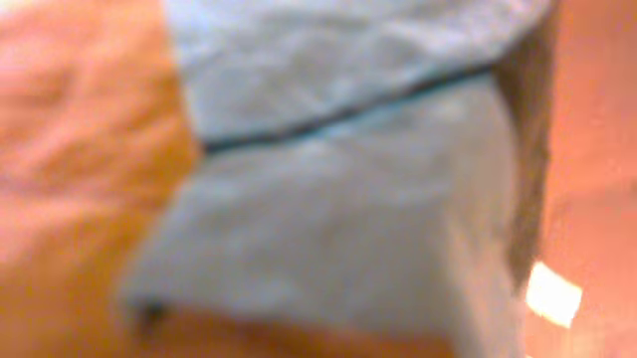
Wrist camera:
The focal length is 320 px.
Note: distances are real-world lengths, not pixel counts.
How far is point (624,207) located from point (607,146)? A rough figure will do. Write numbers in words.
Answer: Three inches.
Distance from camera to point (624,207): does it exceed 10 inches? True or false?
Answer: True.
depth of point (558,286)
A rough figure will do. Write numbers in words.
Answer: Fifteen inches.
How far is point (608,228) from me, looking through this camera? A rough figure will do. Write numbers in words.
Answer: Fifteen inches.
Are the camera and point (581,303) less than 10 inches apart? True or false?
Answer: False.
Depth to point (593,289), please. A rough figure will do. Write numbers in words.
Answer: Fifteen inches.
